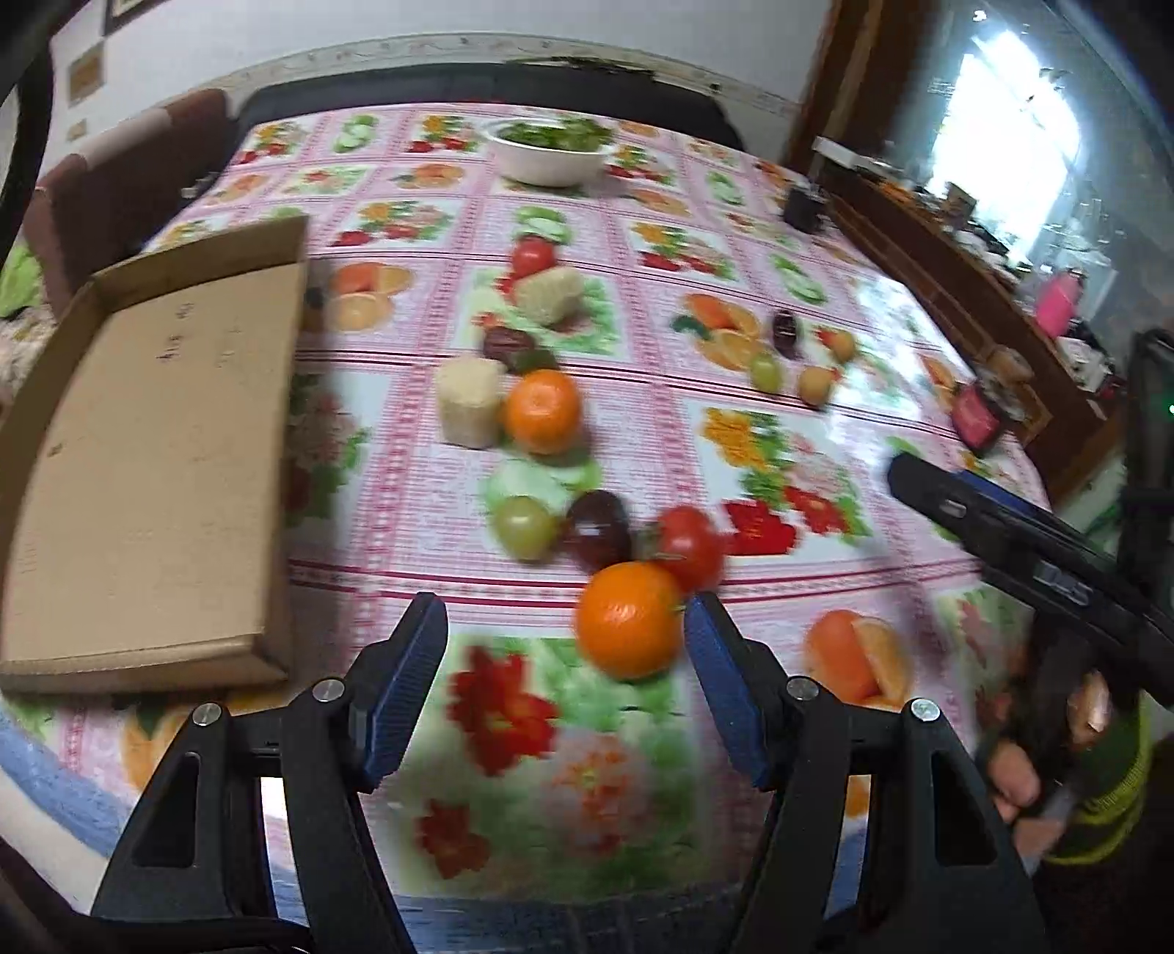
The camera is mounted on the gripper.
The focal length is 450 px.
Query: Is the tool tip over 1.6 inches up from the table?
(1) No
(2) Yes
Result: (1) No
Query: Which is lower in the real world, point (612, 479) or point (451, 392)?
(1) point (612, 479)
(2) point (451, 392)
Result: (1) point (612, 479)
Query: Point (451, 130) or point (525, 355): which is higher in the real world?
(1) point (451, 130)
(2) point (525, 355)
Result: (1) point (451, 130)
